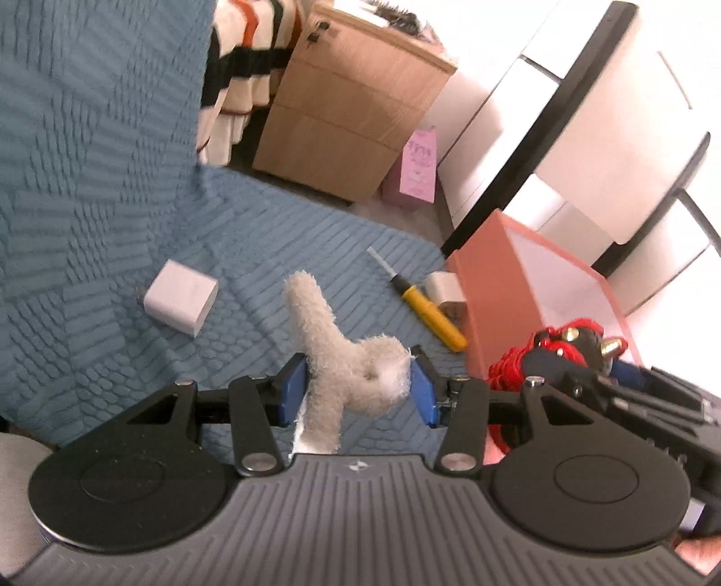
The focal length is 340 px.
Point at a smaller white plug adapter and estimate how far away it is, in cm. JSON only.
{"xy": [444, 289], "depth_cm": 39.6}
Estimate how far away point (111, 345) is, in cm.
21.5
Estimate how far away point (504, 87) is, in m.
1.08
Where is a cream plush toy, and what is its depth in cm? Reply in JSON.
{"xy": [347, 361], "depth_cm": 14.2}
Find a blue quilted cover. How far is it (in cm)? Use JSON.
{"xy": [113, 226], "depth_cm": 22.9}
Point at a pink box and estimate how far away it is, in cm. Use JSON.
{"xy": [500, 280], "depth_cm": 36.5}
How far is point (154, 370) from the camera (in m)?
0.23
